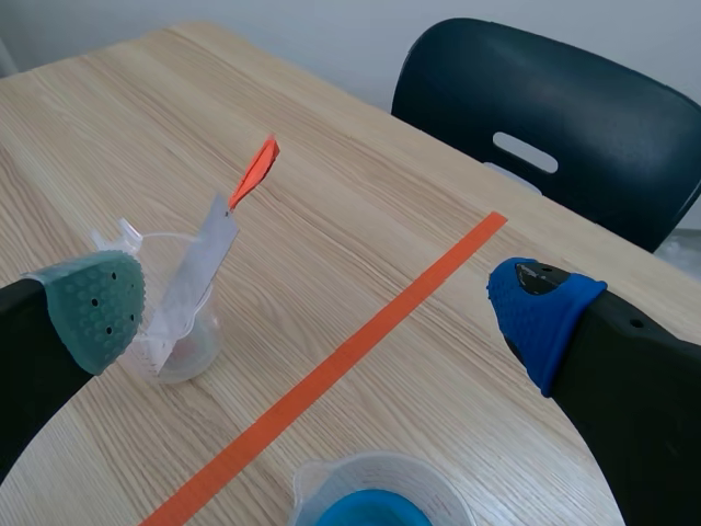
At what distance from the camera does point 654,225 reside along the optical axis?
0.524 metres

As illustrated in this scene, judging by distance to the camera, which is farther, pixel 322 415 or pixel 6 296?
pixel 322 415

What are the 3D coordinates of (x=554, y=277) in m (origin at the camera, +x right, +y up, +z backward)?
(0.043, -0.004, -0.094)

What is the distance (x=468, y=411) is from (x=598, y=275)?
20.4cm

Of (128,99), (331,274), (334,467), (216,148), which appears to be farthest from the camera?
(128,99)

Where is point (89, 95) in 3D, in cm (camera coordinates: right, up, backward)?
(-38.2, 23.5, -60.2)

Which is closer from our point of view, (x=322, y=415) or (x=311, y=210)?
(x=322, y=415)

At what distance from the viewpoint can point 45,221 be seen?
17.44 inches

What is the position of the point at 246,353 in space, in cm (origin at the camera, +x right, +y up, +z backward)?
(-9.2, -7.7, -35.5)

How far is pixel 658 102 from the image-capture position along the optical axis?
50.8 centimetres

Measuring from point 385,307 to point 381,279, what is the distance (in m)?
0.032

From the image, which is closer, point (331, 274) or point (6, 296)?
point (6, 296)

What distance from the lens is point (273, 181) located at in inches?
19.53

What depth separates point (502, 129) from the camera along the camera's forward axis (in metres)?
0.637

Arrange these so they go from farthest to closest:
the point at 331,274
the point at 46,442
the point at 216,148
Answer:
the point at 216,148, the point at 331,274, the point at 46,442

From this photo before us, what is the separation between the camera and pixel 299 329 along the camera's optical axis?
372mm

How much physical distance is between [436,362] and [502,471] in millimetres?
93

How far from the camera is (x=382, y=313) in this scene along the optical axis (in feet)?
1.260

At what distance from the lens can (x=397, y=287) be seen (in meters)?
0.404

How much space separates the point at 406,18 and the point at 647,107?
2.111 feet

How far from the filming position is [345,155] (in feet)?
1.743

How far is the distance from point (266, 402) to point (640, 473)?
29.2 cm

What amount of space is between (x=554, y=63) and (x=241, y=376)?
561mm
